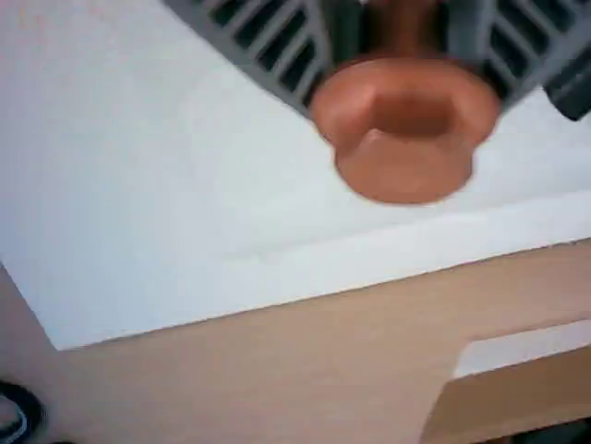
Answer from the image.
Input: The surface at (355, 112) is how far from the camera?
a: 6.9 centimeters b: 4.0 centimeters
Output: a
Input: The copper-coloured metal bolt at (402, 129) is how far from the camera?
a: 23.3 centimeters b: 12.4 centimeters c: 6.6 centimeters
Output: c
Input: The surface at (409, 129) is how far from the camera?
a: 3.4 centimeters b: 6.6 centimeters c: 1.7 centimeters
Output: b
Input: The surface at (434, 67) is how far from the camera?
a: 14.4 centimeters b: 6.5 centimeters c: 9.6 centimeters d: 21.5 centimeters
Output: b
Input: The surface at (342, 37) is how far from the camera?
a: 6.9 centimeters b: 12.0 centimeters
Output: a
Input: The surface at (370, 108) is how far from the camera?
a: 13.2 centimeters b: 6.8 centimeters
Output: b
Input: Please report the distance between the lens and the surface at (301, 62).
a: 4.5 centimeters b: 7.3 centimeters c: 2.7 centimeters d: 1.7 centimeters
Output: b
